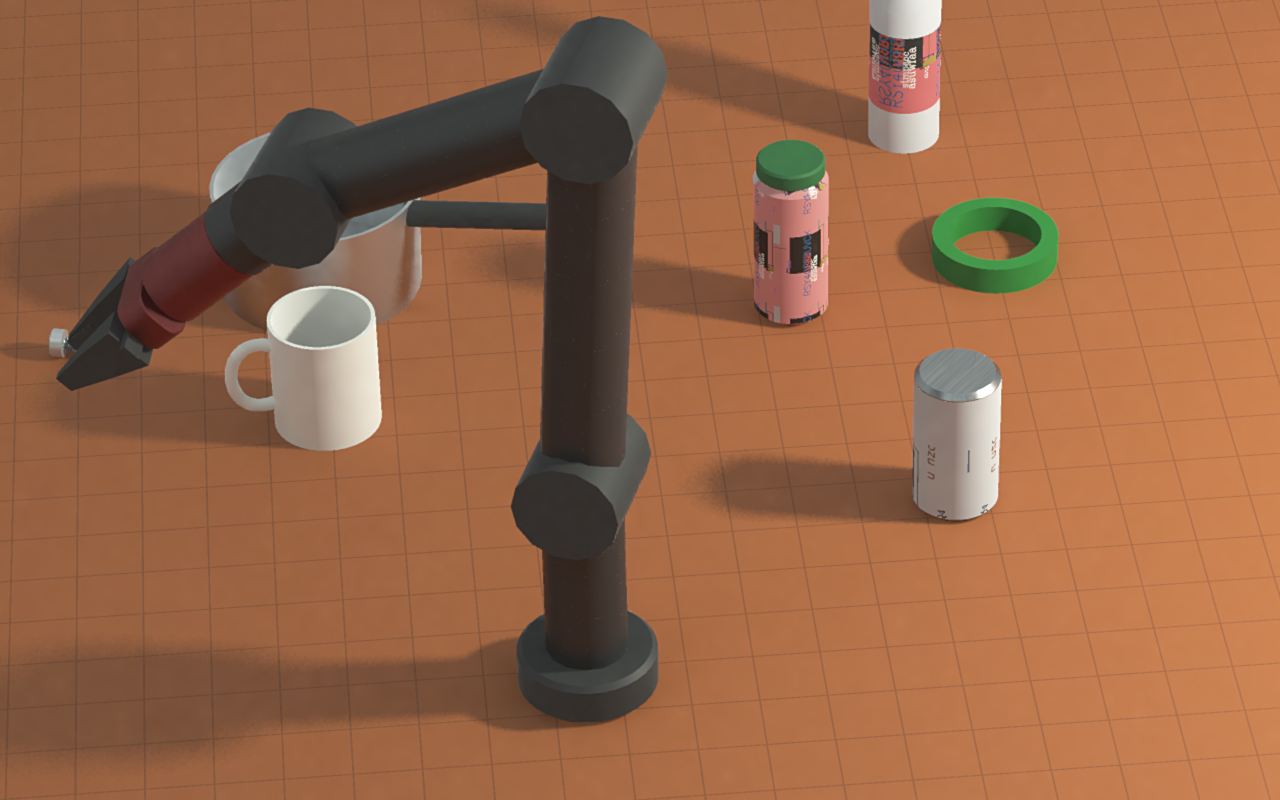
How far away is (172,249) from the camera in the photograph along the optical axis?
3521mm

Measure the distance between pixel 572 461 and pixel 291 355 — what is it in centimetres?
41.4

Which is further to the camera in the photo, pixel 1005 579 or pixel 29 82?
pixel 29 82

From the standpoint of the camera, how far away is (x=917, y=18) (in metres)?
4.12

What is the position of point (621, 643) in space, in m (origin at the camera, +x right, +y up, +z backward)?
(-0.013, -0.177, -3.613)

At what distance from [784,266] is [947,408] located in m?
0.28

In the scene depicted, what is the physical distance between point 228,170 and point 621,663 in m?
0.66

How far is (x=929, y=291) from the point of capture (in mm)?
4038

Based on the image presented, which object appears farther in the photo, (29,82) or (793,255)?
(29,82)

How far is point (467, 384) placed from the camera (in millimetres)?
3950

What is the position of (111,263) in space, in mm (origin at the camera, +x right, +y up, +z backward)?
(-436, 113, -4093)

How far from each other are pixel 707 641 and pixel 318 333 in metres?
0.45

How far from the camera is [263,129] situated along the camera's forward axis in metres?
4.25

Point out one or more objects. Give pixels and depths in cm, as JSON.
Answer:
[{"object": "can", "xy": [956, 434], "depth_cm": 374.1}, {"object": "jar", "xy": [790, 232], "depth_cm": 394.2}]

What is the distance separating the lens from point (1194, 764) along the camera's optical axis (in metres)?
3.57

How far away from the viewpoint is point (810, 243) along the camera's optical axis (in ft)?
12.97

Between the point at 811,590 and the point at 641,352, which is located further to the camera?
the point at 641,352

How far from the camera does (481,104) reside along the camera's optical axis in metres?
3.36
